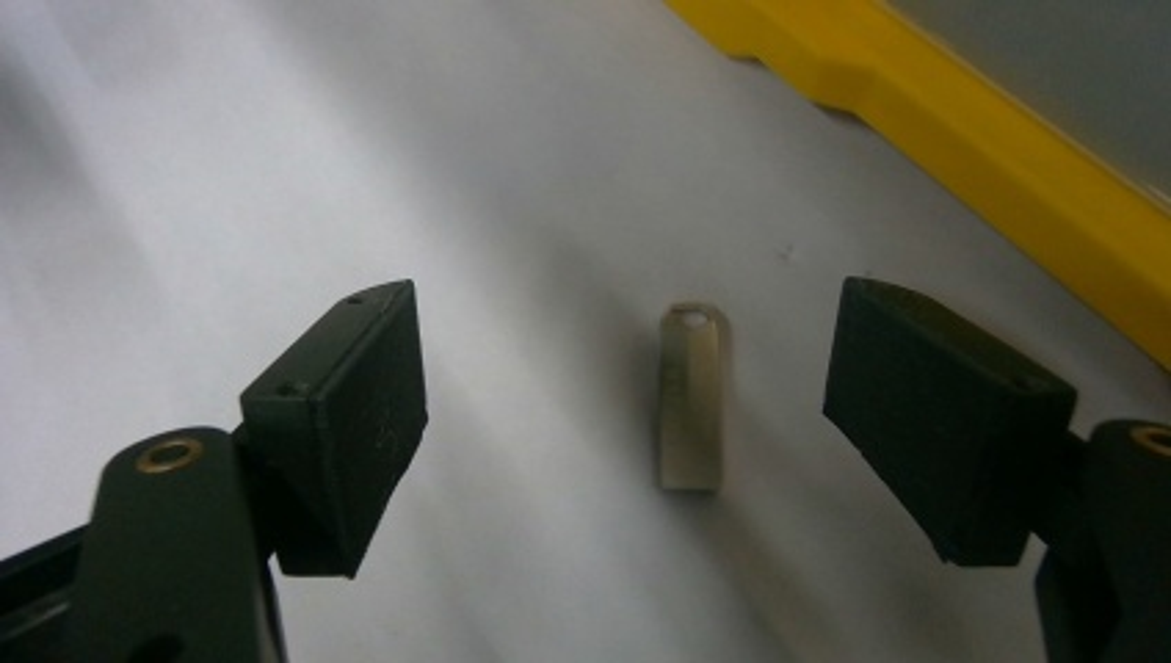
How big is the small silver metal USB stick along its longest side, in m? 0.039 metres
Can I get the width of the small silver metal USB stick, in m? 0.013 metres
